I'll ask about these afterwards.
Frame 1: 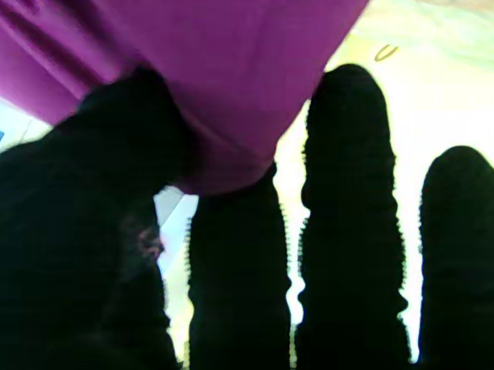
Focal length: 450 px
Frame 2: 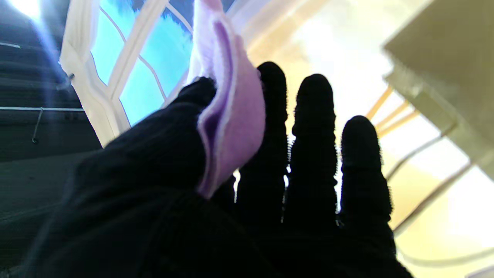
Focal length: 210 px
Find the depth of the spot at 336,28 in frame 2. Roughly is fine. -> Somewhere near 47 cm.
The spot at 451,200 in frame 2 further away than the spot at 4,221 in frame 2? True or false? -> False.
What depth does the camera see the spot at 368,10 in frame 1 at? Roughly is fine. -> Around 40 cm.
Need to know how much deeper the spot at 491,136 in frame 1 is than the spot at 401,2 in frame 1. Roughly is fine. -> The gap is 12 cm.
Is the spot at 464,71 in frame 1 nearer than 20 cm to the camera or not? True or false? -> False.
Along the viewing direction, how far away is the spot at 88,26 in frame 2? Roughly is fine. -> 80 cm from the camera.
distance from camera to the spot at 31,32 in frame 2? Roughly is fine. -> Roughly 240 cm.
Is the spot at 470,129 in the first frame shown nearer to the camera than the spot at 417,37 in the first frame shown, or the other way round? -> Going with the spot at 417,37 in the first frame shown.
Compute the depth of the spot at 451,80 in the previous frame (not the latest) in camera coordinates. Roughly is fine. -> It's roughly 50 cm from the lens.
